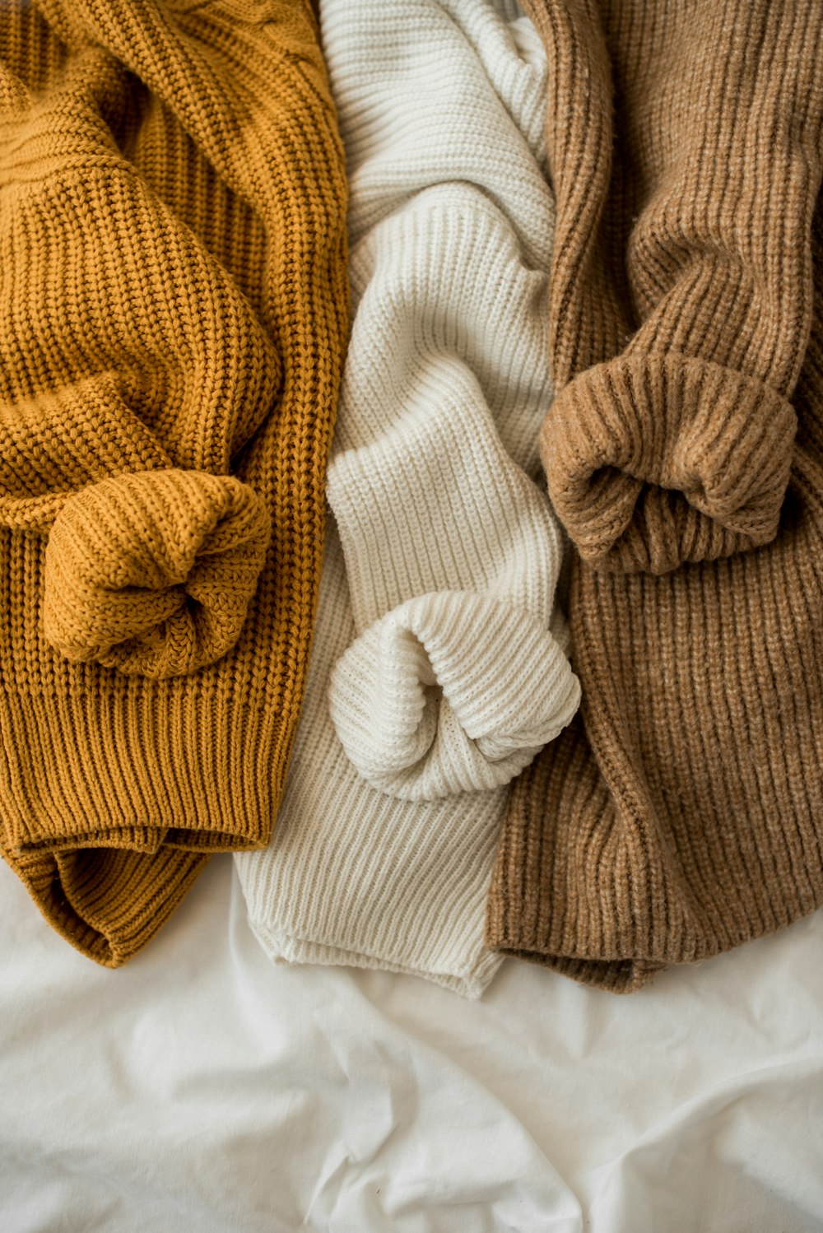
[request] How far away from the viewer does the ribbed cuff located at [450, 695] sit?
A: 0.568m
B: 0.379m
[reply] A
[request] Give the depth of the spot at pixel [501, 800] relative to the camera.
A: 0.625m
B: 0.348m
[reply] A
[request] Calculate the distance from the spot at pixel [200, 44] to the ribbed cuff located at [450, 695].
A: 0.231m
B: 0.336m
[reply] B
[request] From where this photo was taken, how far away is the spot at pixel [200, 44]?
A: 0.382m
B: 1.049m
C: 0.634m
[reply] C
[request] Tell me the distance from the viewpoint to the spot at pixel [750, 523].
A: 0.567m
B: 2.010m
C: 0.301m
D: 1.067m
[reply] A
[request] Tell me if the spot at pixel [676, 780] is nearer to the camera than 1m.
A: No
B: Yes
[reply] B
